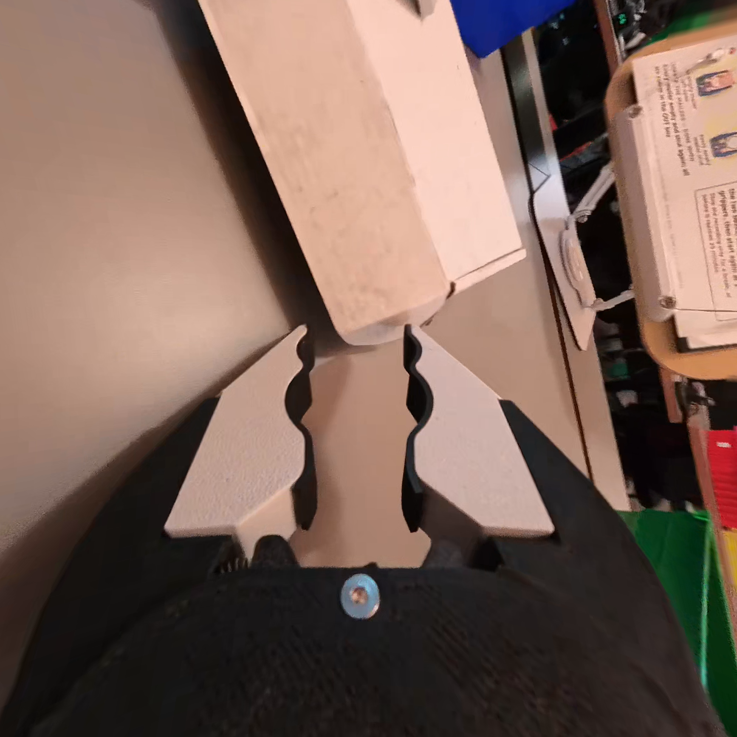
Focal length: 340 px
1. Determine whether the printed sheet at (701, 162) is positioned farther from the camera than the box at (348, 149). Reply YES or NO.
YES
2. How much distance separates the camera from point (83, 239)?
about 100 mm
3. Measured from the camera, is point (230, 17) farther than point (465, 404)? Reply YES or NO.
YES
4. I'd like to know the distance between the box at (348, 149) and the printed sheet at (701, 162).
about 398 mm
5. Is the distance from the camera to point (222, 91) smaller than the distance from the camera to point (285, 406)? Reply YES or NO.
NO
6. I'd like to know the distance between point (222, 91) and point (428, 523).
about 179 mm
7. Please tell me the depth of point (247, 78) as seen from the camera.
about 118 mm
